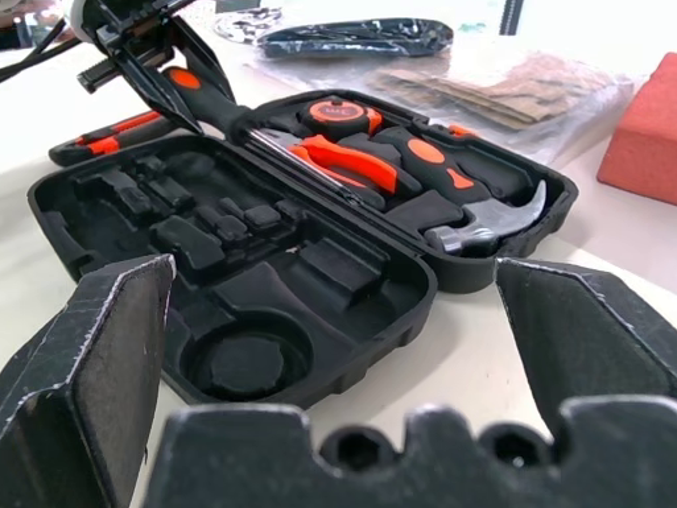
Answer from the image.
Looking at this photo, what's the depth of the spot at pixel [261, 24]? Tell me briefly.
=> From the lens, the spot at pixel [261, 24] is about 74.2cm away.
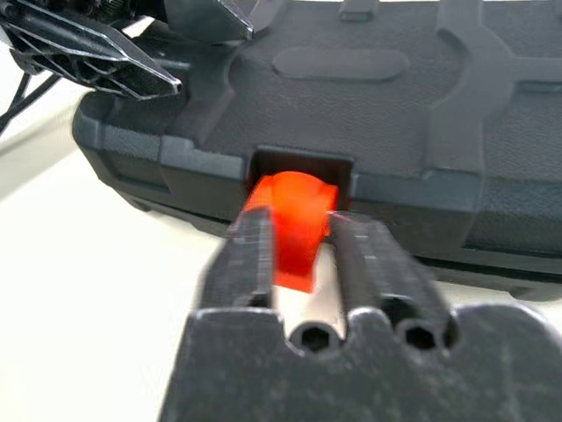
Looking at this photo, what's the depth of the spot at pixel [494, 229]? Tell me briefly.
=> From the lens, the spot at pixel [494, 229] is about 10.7cm away.
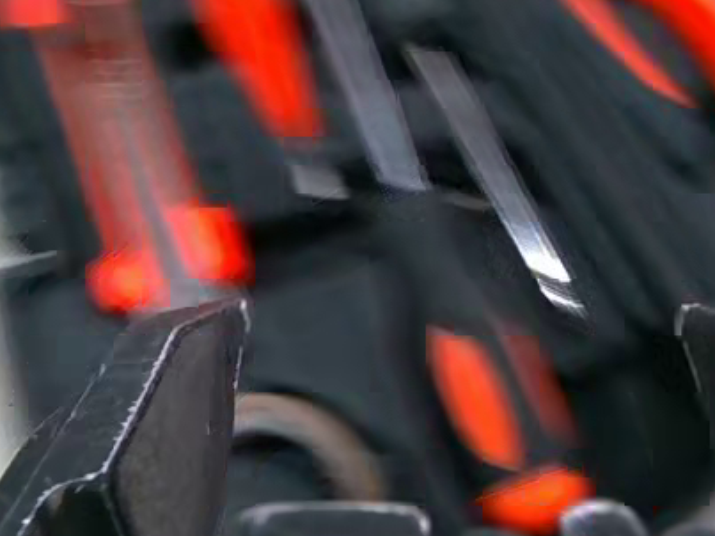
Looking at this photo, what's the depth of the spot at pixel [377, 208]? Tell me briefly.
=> From the lens, the spot at pixel [377, 208] is about 16.2cm away.
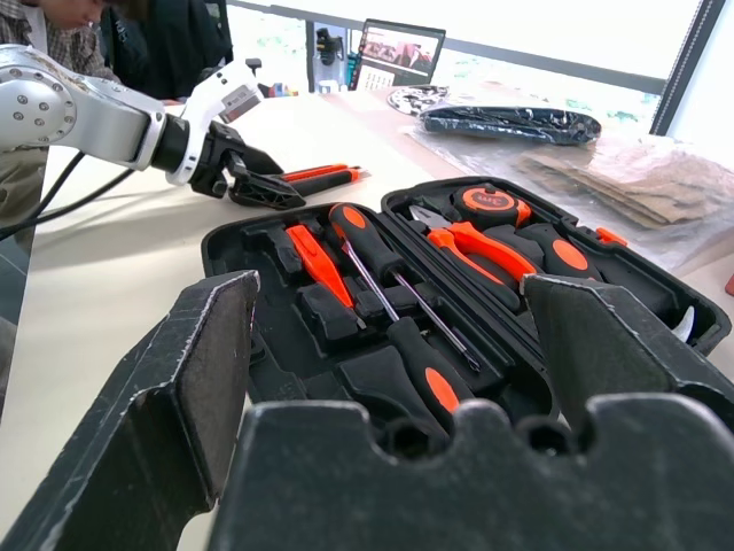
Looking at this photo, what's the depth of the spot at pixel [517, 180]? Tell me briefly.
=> From the lens, the spot at pixel [517, 180] is about 50.1cm away.
